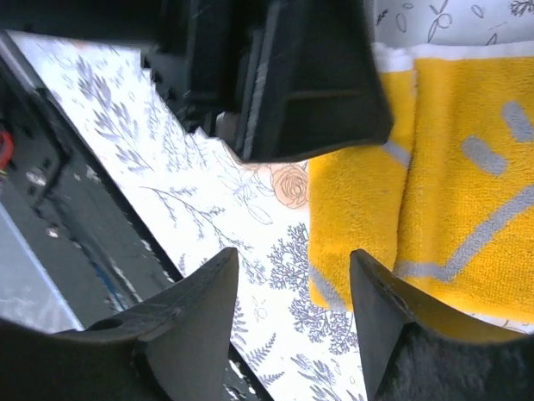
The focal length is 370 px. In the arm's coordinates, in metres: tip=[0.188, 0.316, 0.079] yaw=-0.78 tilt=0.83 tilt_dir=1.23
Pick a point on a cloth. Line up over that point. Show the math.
Cloth: pixel (481, 203)
Spot straight below the gripper: (325, 237)
Error right in the picture ≈ 0.067 m
Error up in the picture ≈ 0.017 m
Picture right, in the arm's axes = (cos(yaw), sin(yaw)) = (cos(-0.78), sin(-0.78)) = (0.711, -0.703)
Picture up, in the arm's axes = (-sin(yaw), cos(yaw)) = (0.703, 0.711)
Move = error right × picture right + error up × picture up = 0.067 × (0.711, -0.703) + 0.017 × (0.703, 0.711) = (0.060, -0.035) m
Goal = tip + move = (0.188, 0.316) + (0.060, -0.035) = (0.248, 0.281) m
Distance to move = √(0.060² + (-0.035)²) = 0.069 m
Lined up already (within 0.02 m)? 0.069 ≥ 0.02, so no
